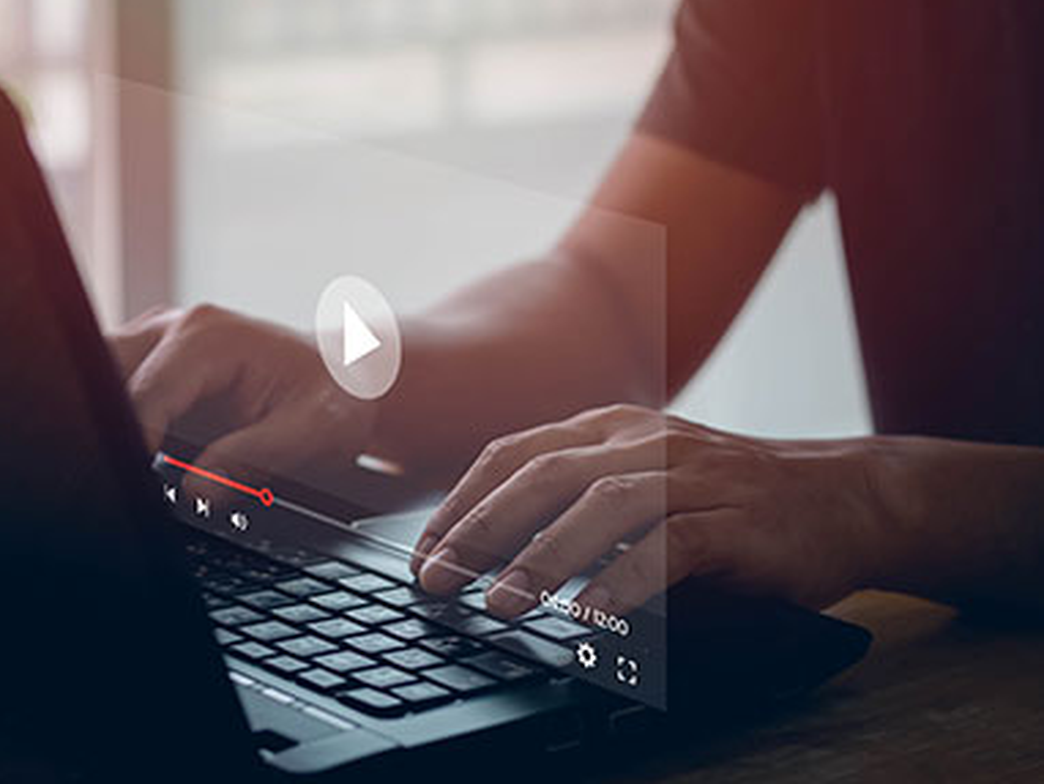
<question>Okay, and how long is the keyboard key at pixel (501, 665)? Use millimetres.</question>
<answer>Somewhere around 20 mm.</answer>
